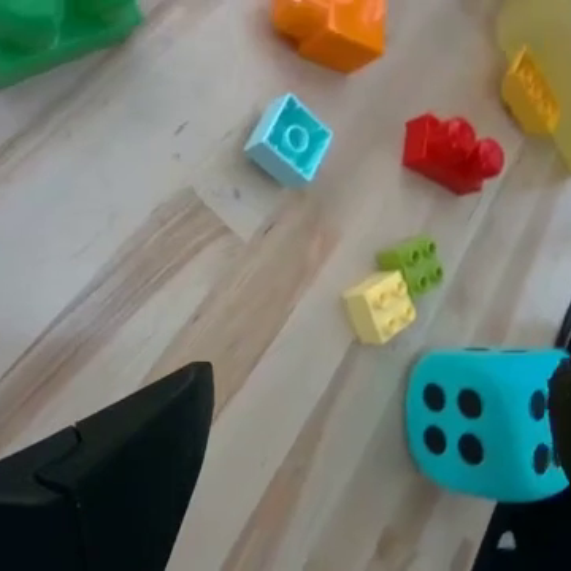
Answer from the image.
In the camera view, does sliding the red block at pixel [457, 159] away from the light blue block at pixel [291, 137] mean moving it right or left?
right
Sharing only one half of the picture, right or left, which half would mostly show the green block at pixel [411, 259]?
right
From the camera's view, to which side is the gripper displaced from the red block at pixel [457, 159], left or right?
left
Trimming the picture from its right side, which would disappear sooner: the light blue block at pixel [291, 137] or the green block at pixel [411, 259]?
the green block
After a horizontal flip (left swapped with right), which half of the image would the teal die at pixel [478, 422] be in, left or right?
left
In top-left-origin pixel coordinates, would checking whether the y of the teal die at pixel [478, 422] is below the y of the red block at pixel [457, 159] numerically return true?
no
